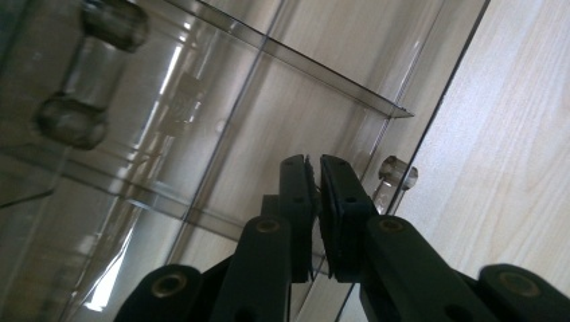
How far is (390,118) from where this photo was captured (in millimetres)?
132

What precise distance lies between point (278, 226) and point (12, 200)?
111 millimetres

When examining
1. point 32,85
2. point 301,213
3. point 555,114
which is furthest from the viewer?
point 555,114

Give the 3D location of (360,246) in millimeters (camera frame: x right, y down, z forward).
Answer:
(20, 22, 77)

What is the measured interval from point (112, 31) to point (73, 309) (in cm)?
11.6

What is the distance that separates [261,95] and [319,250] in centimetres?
6.8

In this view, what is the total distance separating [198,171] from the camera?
121 mm

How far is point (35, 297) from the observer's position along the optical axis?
0.116m

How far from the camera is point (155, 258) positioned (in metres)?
0.122

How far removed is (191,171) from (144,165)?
0.73 inches

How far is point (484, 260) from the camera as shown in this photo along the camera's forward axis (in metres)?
0.146

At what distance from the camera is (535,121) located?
0.466 ft

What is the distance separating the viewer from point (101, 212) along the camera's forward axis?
117 millimetres

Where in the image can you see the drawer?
(377, 195)

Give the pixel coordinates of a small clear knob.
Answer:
[397,171]

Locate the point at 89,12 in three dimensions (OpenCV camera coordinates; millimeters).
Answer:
(-42, -32, 62)

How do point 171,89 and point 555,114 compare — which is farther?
point 555,114

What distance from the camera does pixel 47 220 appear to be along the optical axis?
0.374ft

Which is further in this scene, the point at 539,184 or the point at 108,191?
the point at 539,184
